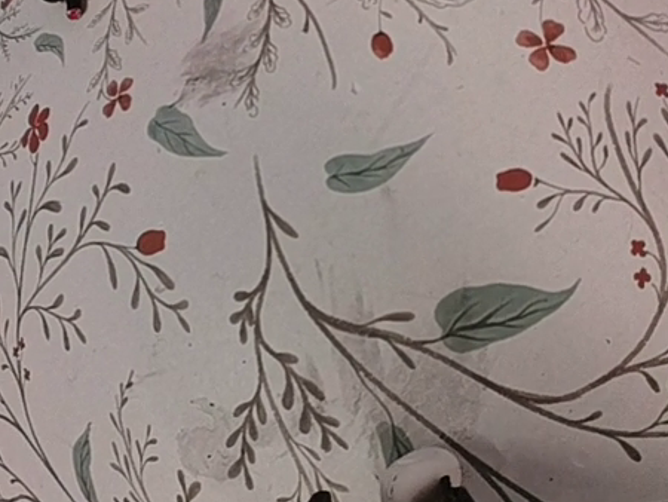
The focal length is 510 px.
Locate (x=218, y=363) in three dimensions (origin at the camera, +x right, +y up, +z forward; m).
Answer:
(-0.030, -0.029, 0.129)

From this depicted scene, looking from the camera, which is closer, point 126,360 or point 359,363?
point 359,363

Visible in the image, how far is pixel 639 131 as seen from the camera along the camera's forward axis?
99 mm

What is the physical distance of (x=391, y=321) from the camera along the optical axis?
114 mm

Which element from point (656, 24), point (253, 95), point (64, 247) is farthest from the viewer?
point (64, 247)

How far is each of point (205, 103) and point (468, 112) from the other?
0.07 metres

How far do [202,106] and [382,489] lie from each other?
114 mm

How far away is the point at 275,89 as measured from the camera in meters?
0.13

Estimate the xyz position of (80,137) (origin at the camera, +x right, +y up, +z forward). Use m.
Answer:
(-0.089, 0.039, 0.159)

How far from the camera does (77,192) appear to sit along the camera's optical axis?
156mm

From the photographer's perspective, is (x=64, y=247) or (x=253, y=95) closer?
(x=253, y=95)

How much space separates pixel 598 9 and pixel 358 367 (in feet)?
0.35

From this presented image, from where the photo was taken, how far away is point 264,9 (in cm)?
13.8

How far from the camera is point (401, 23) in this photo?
12.3cm

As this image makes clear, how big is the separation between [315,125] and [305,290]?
42mm

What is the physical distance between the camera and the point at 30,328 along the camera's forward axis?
0.16 m

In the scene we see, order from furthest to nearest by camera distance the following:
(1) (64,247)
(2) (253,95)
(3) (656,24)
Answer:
(1) (64,247), (2) (253,95), (3) (656,24)

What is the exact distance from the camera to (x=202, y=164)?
0.14 metres

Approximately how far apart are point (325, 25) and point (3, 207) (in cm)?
14.3

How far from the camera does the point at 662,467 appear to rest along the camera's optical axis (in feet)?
0.29

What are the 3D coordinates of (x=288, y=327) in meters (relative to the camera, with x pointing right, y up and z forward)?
(-0.011, -0.019, 0.123)

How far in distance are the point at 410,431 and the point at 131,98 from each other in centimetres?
13.1
